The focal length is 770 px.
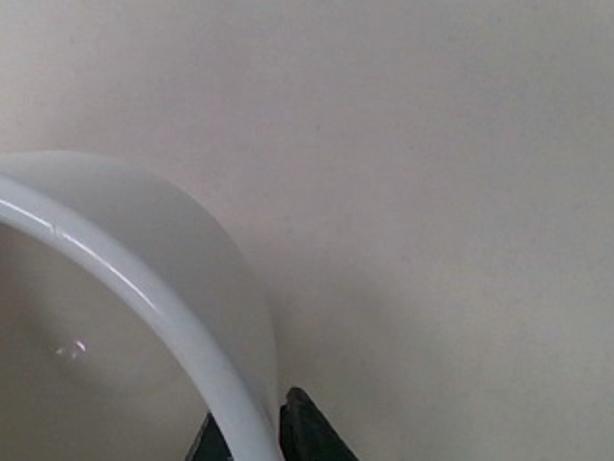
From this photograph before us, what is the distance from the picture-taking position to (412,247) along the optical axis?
0.19 meters

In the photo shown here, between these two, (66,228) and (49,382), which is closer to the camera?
(66,228)

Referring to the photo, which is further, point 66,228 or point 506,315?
point 506,315

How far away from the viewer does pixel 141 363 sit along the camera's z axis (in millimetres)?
171

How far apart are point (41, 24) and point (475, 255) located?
0.12m

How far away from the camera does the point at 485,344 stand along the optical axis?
0.627 feet

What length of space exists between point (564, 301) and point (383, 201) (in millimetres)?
50

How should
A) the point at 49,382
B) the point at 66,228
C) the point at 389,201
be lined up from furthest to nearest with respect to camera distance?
the point at 389,201, the point at 49,382, the point at 66,228

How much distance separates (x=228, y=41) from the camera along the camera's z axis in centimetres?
18.3

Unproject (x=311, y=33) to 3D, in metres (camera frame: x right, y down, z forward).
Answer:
(0.001, -0.047, 0.186)

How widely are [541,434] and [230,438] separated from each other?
0.451 feet

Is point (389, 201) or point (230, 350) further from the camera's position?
point (389, 201)

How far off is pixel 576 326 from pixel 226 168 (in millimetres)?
92

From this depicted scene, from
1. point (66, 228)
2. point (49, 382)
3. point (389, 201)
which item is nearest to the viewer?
point (66, 228)

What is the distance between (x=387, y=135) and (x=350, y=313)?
0.142 ft

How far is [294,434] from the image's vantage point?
8.7 centimetres

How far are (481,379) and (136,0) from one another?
0.403ft

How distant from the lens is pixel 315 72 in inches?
7.32

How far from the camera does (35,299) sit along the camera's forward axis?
0.544 ft

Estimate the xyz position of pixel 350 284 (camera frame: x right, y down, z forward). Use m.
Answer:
(0.010, 0.013, 0.187)

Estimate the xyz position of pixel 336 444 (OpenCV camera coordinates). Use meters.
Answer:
(0.003, 0.024, 0.089)

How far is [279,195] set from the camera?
18.5 cm

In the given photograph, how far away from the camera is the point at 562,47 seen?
0.19 meters
